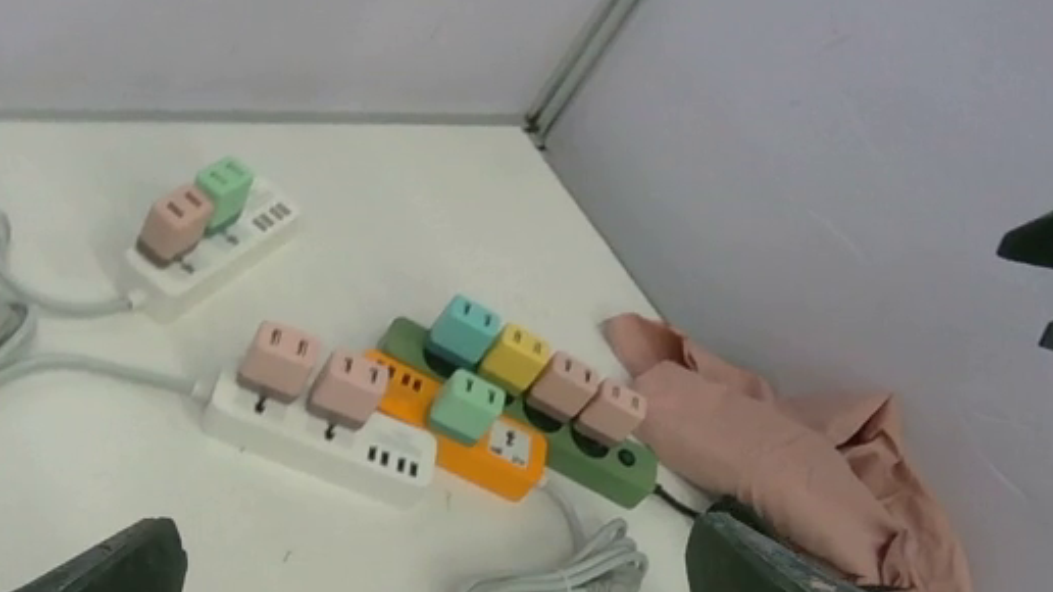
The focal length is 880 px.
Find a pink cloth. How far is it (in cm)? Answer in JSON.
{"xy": [800, 454], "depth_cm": 74.0}
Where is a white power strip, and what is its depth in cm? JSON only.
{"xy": [174, 286], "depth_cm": 59.6}
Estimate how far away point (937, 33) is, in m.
0.738
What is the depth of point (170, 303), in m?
0.598
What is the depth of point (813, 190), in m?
0.845
